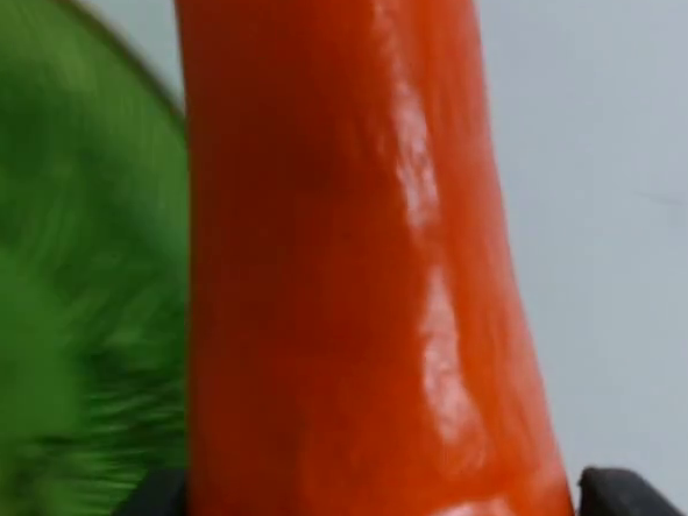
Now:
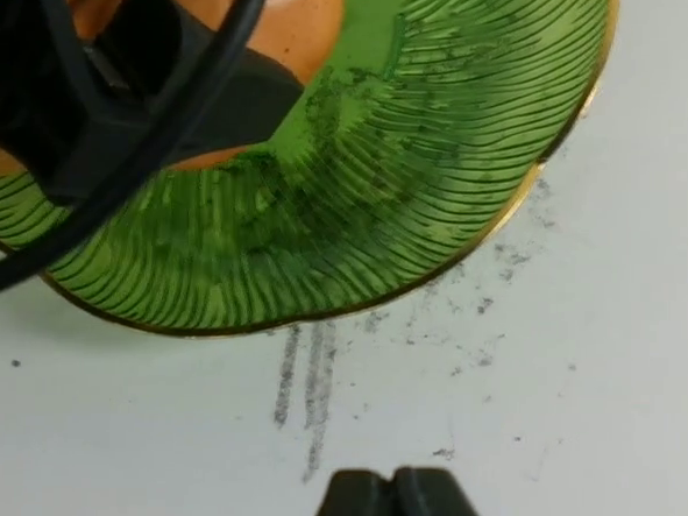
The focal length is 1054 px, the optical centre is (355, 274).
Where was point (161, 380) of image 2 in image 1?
out of view
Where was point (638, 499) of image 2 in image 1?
out of view
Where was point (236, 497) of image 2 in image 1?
out of view
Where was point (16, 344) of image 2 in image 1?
out of view
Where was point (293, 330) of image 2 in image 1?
out of view
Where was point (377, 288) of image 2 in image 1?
out of view
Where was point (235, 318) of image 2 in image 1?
out of view
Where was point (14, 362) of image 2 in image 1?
out of view
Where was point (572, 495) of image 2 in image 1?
out of view
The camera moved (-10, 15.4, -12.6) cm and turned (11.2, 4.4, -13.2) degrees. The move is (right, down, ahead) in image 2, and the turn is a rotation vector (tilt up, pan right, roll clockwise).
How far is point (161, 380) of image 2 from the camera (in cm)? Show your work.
In image 1: out of view, so can't triangulate
Depth by eye ≈ 38.2 cm
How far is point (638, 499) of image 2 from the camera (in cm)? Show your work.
In image 1: out of view, so can't triangulate
Depth by eye ≈ 35.5 cm
